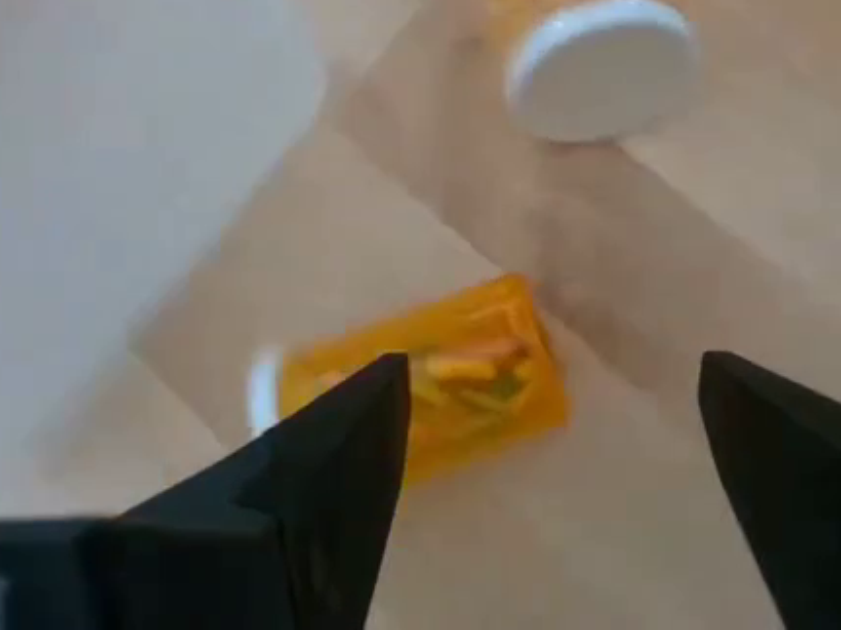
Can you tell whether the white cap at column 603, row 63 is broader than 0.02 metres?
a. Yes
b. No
a
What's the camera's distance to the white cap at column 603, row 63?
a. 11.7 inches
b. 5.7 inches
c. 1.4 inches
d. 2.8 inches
b
